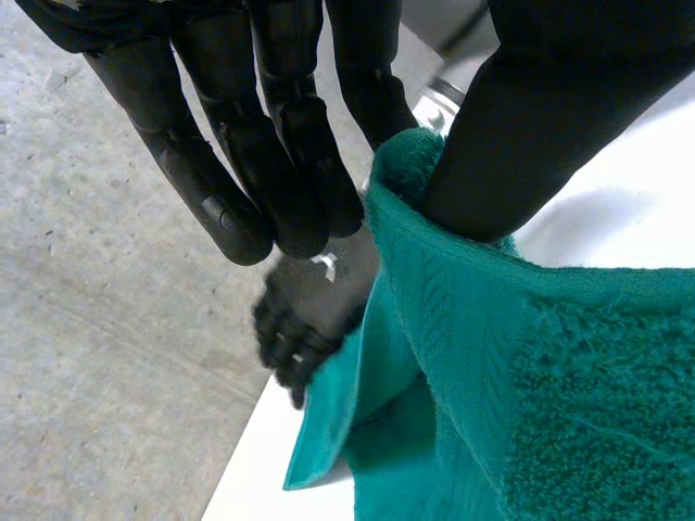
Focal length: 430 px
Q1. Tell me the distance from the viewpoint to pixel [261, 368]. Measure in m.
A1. 0.775 m.

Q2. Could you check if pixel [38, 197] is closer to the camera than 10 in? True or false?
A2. False.

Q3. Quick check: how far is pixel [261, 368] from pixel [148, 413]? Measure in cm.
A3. 19.6 cm.

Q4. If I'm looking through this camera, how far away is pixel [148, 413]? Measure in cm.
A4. 65.9 cm.

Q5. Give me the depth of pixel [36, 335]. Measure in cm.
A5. 60.4 cm.

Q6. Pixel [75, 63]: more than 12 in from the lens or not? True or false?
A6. True.

